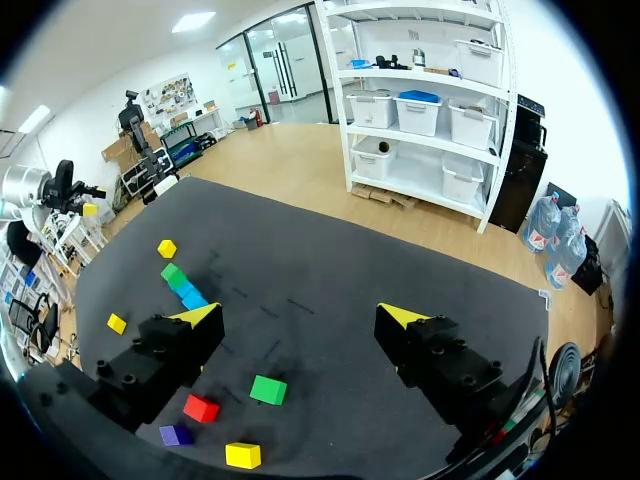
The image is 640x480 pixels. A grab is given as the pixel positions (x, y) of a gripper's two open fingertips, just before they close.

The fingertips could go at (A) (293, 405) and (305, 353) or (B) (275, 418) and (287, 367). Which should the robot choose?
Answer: B

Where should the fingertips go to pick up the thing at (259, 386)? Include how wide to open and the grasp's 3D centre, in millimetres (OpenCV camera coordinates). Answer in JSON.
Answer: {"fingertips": [[266, 411], [278, 370]], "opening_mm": 58, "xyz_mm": [-40, 187, 196]}

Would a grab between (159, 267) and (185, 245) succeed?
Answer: No

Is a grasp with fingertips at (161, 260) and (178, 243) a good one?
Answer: Yes

